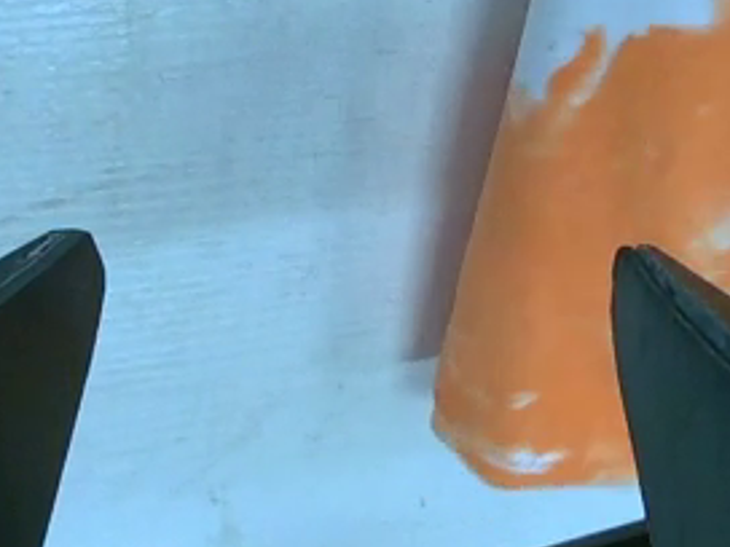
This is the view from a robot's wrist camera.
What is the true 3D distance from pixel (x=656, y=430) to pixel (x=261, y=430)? ~18.4 centimeters
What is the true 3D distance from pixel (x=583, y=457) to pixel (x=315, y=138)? ~11.1 centimeters
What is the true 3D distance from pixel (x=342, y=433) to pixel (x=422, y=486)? ~4.5 centimeters
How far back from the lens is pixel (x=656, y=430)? ~12.5 centimeters
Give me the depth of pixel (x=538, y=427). ~27.2 centimeters
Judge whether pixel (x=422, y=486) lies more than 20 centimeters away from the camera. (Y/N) Y
